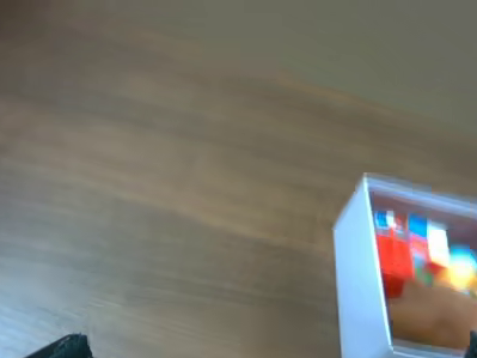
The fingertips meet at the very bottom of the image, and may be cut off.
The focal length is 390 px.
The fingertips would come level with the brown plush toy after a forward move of 208 millimeters.
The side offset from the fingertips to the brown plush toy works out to 143 millimeters to the right.
